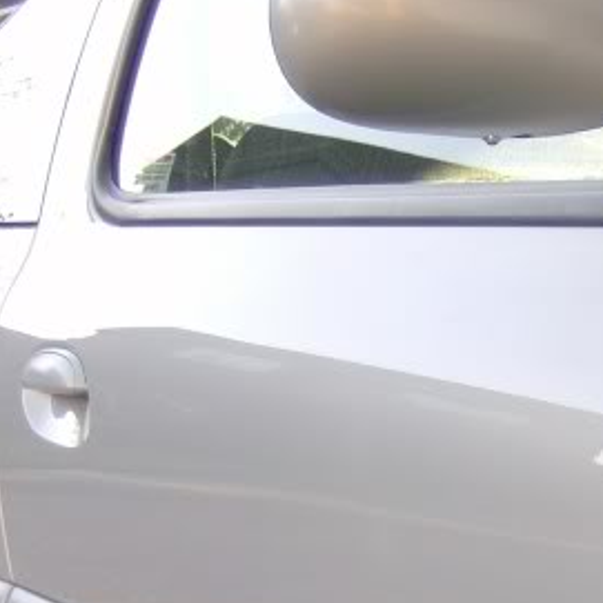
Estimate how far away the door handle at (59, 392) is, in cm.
189.0
